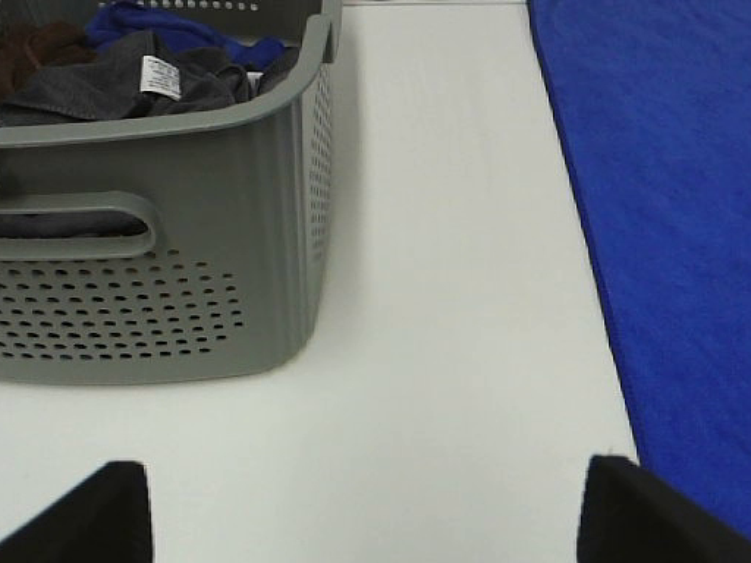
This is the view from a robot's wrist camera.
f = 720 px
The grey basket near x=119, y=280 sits 24 cm from the gripper's fingertips.
